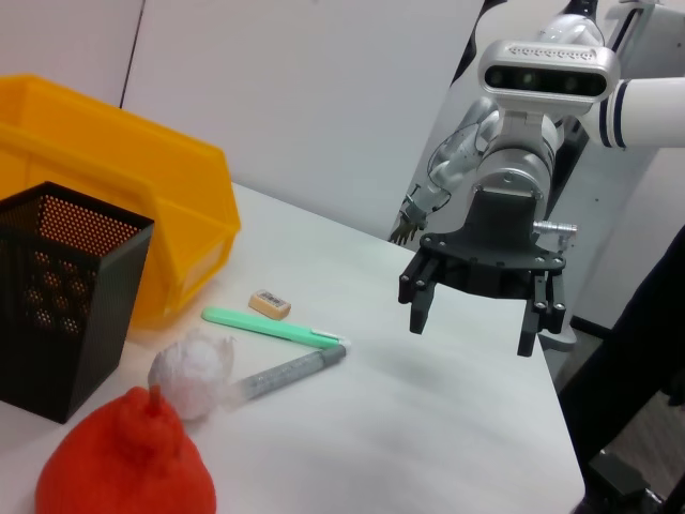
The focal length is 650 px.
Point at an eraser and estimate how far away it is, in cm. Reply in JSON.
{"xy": [264, 302], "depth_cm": 56.9}
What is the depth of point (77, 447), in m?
0.30
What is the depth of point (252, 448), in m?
0.41
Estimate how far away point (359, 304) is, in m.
0.66
